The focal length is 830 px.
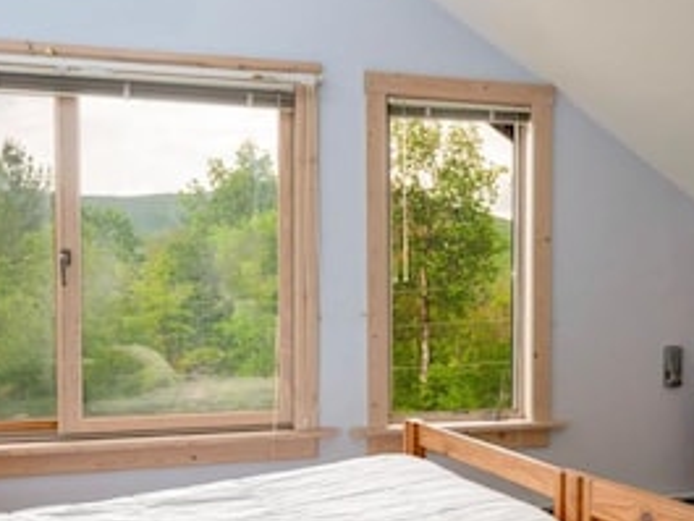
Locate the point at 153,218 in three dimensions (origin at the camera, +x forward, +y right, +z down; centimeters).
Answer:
(325, -70, -15)

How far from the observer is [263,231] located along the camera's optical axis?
3313mm

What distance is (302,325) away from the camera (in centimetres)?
325

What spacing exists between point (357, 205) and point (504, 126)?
770 mm

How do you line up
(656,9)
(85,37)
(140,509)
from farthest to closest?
1. (85,37)
2. (656,9)
3. (140,509)

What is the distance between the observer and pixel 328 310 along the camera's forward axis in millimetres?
3274

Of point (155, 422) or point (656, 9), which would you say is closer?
point (656, 9)

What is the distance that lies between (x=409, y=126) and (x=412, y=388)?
1082 mm

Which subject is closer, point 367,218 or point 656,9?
point 656,9

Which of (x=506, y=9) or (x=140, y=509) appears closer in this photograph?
(x=140, y=509)

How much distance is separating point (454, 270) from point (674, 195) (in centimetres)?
108

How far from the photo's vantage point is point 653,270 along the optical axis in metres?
3.56

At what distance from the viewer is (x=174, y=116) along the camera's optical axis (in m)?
3.29

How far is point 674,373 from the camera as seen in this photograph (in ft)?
11.6

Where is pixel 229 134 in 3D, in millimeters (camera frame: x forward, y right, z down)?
(3323, -432, -475)

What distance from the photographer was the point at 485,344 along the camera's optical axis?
11.4 ft

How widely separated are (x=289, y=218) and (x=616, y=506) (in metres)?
1.95

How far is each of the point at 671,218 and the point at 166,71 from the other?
2.19 metres

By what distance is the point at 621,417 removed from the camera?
137 inches

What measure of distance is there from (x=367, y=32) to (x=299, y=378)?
54.7 inches

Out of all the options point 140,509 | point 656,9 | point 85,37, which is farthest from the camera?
point 85,37

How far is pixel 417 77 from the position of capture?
339 cm

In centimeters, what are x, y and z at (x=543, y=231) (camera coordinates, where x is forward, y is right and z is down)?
(343, 83, -12)
